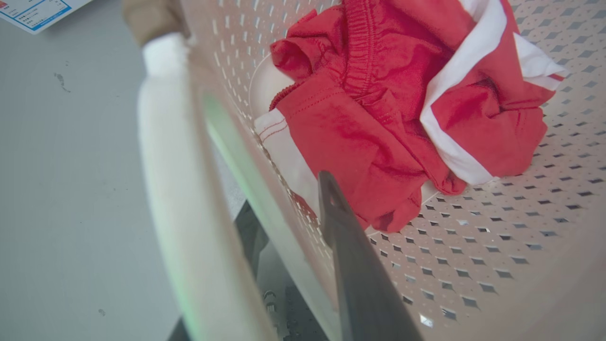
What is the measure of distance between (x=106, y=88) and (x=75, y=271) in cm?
33.3

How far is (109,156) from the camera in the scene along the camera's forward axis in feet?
1.308

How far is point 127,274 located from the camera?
408 millimetres

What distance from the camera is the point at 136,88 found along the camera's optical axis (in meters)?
0.402

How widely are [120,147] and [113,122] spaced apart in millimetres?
45

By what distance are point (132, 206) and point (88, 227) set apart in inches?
3.36

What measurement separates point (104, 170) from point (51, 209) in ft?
0.385

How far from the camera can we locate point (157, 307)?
414mm

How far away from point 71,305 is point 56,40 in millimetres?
477

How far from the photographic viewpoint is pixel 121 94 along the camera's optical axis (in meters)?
0.399

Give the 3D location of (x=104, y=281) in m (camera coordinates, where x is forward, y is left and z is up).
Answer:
(0.402, 0.358, -0.216)

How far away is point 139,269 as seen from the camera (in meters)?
0.410

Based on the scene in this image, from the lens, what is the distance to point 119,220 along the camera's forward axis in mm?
404

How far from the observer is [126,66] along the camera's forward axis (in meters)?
0.398

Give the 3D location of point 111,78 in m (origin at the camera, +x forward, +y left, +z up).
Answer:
(0.396, 0.334, 0.148)

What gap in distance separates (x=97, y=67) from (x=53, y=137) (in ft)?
0.479

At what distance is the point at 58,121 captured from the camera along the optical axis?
0.386m

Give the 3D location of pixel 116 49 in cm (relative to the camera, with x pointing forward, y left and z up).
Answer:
(39.5, 32.6, 20.0)
